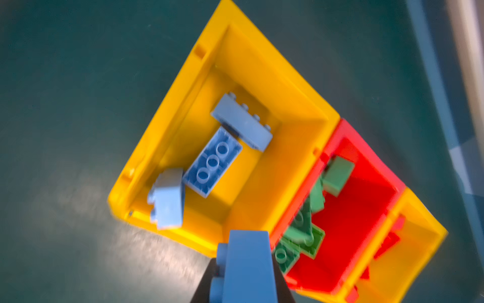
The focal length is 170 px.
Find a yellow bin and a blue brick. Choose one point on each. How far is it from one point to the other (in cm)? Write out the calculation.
Yellow bin: at (234, 61), depth ≈ 15.5 cm
Blue brick: at (220, 152), depth ≈ 17.7 cm
Gap across the image ≈ 7.8 cm
Depth gap = 17.7 - 15.5 = 2.2 cm
Total distance = √(gap across the image² + depth gap²) = √(7.8² + 2.2²) = 8.1 cm
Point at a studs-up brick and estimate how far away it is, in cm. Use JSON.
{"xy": [167, 193], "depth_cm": 13.3}
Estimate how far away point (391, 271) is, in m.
0.237
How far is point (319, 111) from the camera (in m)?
0.145
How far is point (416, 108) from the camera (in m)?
0.280
